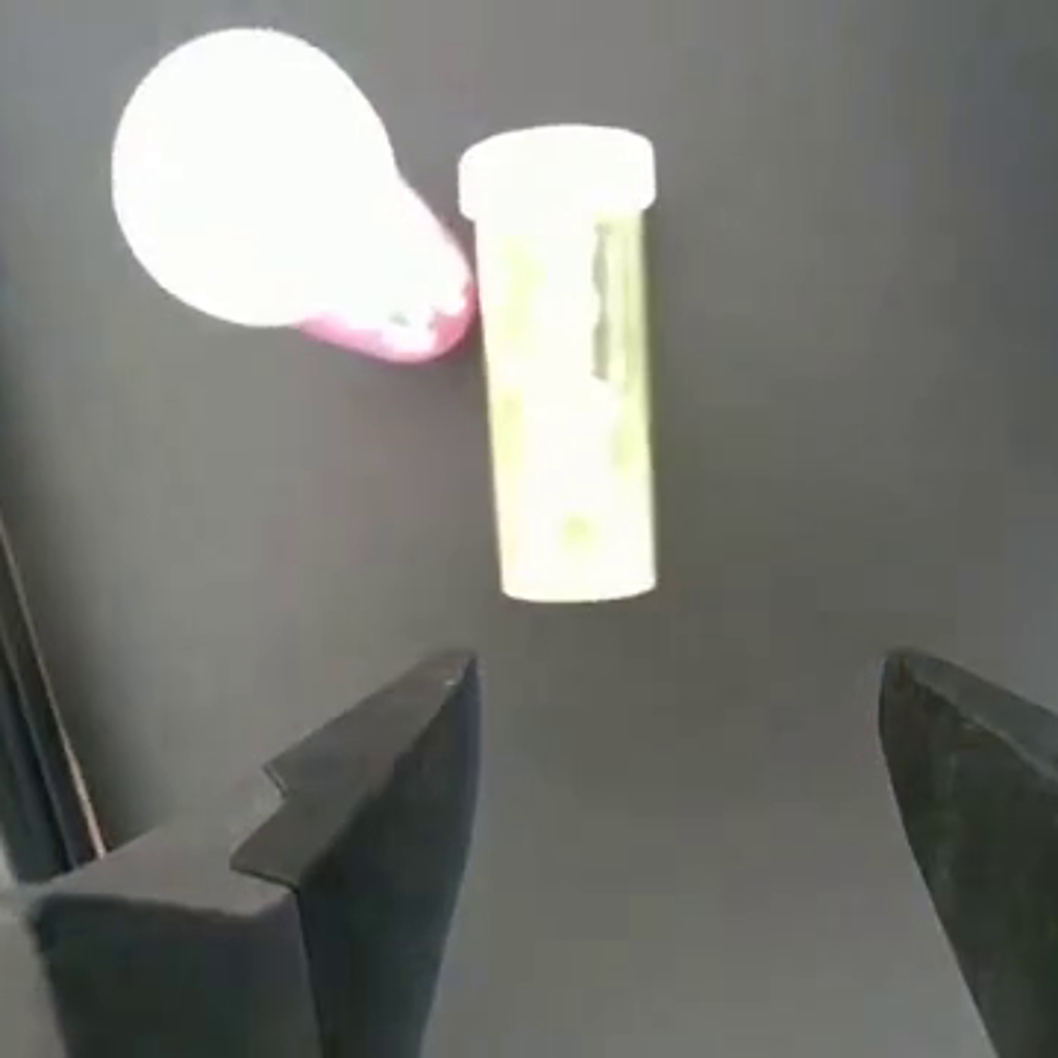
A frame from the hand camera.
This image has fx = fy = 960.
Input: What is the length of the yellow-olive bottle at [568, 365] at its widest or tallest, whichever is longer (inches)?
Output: 2.6 in
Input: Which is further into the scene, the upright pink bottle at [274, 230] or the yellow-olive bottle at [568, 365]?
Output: the yellow-olive bottle
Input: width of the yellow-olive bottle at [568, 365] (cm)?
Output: 2.3 cm
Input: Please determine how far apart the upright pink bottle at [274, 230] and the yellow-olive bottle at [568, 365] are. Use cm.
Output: 5.4 cm
